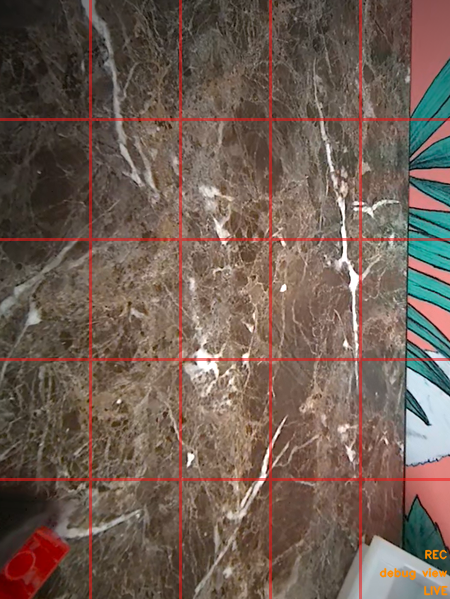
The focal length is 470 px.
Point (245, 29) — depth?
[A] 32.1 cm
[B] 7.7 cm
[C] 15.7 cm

A

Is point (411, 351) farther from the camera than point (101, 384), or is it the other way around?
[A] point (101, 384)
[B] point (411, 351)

B

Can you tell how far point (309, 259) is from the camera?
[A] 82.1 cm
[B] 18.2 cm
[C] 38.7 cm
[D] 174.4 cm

C

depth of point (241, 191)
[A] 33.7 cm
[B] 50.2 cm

A

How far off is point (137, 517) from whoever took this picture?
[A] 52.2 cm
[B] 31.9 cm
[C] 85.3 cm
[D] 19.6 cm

B

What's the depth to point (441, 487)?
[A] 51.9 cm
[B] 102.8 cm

A

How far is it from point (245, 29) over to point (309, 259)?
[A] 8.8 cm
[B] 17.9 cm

B

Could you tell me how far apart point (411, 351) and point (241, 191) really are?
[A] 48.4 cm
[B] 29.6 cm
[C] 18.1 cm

B

